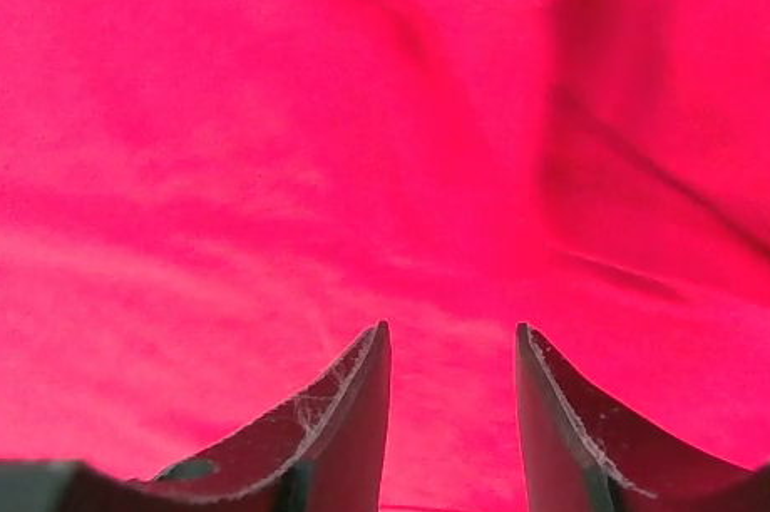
What's the approach-axis offset to the red cloth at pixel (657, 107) from the fingertips? In cm, please. Roughly is fine. 5
How far do I shift left or right to line up with the red cloth? In cm, please. Roughly is fine. Count right as positive. 5
